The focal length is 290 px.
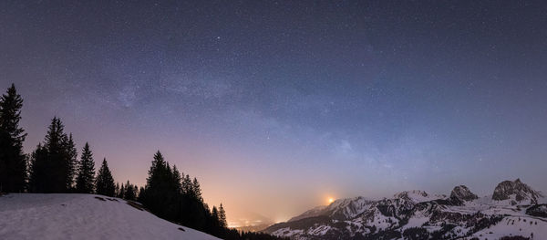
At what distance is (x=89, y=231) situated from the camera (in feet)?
78.3

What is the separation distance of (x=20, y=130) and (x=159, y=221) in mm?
33386

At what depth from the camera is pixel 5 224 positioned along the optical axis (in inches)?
816

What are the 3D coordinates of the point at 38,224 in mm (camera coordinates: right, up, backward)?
(-18332, -8116, -22438)

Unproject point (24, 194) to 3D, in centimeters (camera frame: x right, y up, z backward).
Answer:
(-3292, -987, -3794)

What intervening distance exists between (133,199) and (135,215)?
43.0 metres

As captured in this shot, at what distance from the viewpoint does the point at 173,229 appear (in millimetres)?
35812

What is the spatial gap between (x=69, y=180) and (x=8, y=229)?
59745 mm

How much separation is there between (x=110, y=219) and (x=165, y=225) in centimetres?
796

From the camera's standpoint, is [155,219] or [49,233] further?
[155,219]

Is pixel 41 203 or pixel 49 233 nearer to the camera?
pixel 49 233

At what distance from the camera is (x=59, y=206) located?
2967 centimetres

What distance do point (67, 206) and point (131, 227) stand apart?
7682 millimetres

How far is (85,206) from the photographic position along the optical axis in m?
32.2

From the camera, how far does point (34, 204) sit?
3008 cm

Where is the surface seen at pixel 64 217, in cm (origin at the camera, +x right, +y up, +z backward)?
(-1884, -878, -2588)

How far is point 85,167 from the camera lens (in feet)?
247

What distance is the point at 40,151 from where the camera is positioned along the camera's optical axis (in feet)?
215

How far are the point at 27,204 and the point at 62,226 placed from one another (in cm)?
1075

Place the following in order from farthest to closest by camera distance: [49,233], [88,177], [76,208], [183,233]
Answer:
[88,177] > [183,233] > [76,208] > [49,233]

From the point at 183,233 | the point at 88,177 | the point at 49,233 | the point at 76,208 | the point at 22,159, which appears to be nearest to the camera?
the point at 49,233

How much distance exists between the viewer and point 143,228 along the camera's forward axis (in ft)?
100
